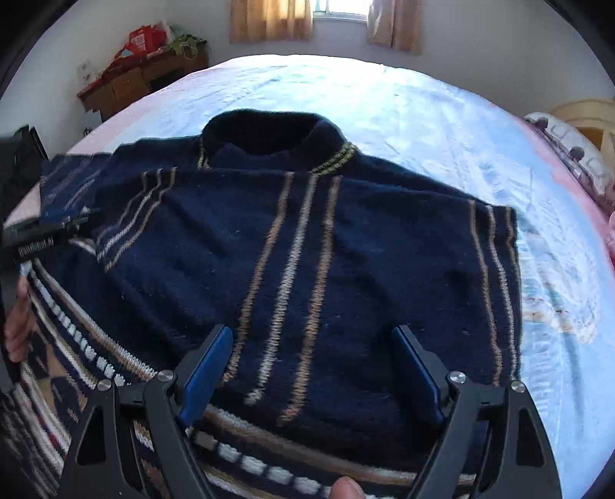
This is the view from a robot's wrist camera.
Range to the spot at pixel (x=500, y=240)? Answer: Approximately 13.3 cm.
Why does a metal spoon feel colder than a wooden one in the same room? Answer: Metal conducts heat away from your hand faster than wood does.
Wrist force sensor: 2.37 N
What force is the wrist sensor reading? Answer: 2.37 N
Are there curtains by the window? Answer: Yes, there are tan curtains by the window.
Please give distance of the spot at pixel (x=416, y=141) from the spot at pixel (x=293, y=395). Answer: Approximately 30.3 cm.
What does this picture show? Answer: A dark navy garment with tan and white stripes is laid out on a bed, with two black and blue gripper fingers in front of it.
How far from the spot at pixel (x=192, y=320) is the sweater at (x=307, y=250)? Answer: Approximately 7.7 cm.
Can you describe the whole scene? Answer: A striped navy garment lies partly folded on a bed with a pale blue and pink cover. Gripper fingers reach in from the bottom, and another dark device with a hand near it is at the left edge. Behind the bed are a small wooden piece of furniture with things on it and a window with tan curtains.
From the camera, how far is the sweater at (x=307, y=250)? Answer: Approximately 14.1 cm.
